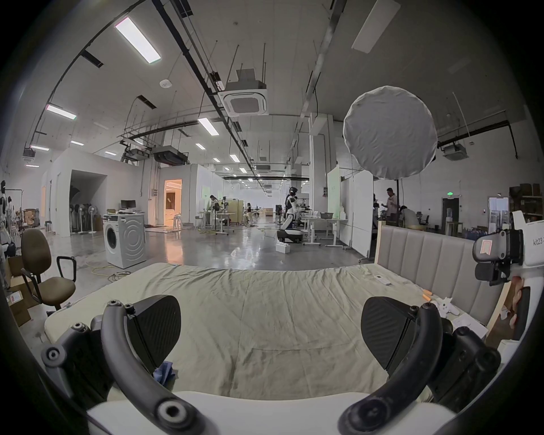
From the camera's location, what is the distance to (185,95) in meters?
4.18

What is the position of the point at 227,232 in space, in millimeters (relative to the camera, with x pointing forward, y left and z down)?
(5697, 1606, 514)

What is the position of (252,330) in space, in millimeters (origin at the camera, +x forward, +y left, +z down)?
(524, 78, 434)

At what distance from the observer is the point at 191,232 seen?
215.97 inches

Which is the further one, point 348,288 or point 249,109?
point 249,109

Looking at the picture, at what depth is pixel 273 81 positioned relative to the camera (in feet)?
13.33

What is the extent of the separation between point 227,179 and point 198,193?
1.55m

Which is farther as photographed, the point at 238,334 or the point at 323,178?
the point at 323,178

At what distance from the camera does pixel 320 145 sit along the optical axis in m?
5.95

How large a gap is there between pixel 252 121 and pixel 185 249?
615.2 cm

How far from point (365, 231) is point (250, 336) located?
2979 millimetres

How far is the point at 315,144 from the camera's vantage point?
595.8 centimetres

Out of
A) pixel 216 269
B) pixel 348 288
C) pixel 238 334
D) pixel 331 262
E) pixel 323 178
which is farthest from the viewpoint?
pixel 323 178

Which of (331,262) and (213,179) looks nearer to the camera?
(331,262)

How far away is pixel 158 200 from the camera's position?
641.9 cm

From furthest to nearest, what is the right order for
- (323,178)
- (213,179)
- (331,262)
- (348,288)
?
(213,179) → (323,178) → (331,262) → (348,288)

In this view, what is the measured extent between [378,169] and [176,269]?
6.248 ft

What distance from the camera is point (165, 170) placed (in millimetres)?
6508

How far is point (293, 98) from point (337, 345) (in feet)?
21.82

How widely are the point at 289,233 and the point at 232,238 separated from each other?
185.1 centimetres

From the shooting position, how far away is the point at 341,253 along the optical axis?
3217mm

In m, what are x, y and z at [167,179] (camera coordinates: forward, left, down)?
(6.518, 4.964, -1.834)

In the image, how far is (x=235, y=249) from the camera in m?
3.69
